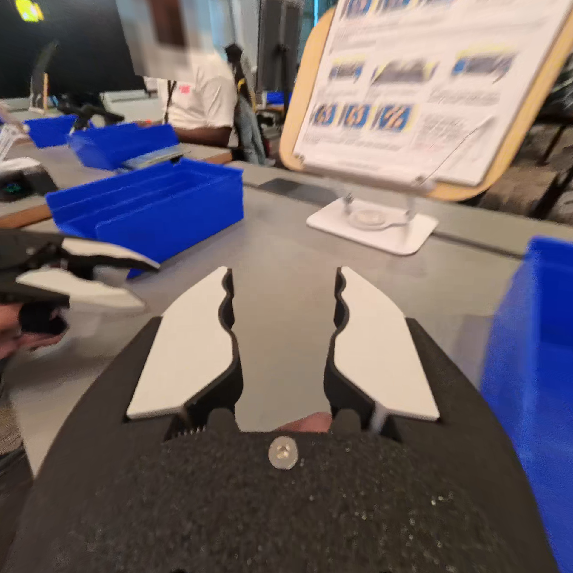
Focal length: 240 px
### Distance between the sheet-covered board at 418,86 and the person at 199,102 please
Roughly is fine.
1.20m

### Estimate how far from the lens the sheet-covered board at 418,86 is. Roughly is fine.
0.31m

### Find the difference in distance from the camera, the person at 199,102 versus the point at 488,368. Roughly is fine.
0.92m

### I wonder if the point at 26,18 is further away from the camera than the point at 70,151.
yes

### What's the as-the-crow-flies distance from the point at 273,150 to the point at 41,41? Roughly is fine.
2.65m

### Camera distance of the point at 129,223? Roughly is fine.
0.35m

### Please compute the straight-line distance between the point at 129,223 and the point at 488,368. Roughly is fine.
0.47m

